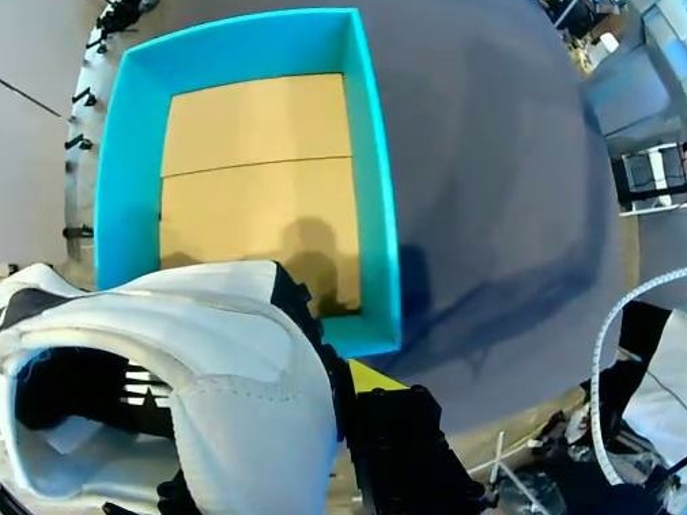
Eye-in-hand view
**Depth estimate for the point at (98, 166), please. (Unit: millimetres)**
Around 215 millimetres.

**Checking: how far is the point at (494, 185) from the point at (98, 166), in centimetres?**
Around 53.8 centimetres.

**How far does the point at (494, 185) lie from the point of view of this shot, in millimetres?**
Around 403 millimetres.

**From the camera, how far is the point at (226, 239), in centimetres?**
Around 36.1 centimetres.

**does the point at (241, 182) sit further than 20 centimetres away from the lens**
Yep.

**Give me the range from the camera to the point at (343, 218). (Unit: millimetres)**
Around 376 millimetres.

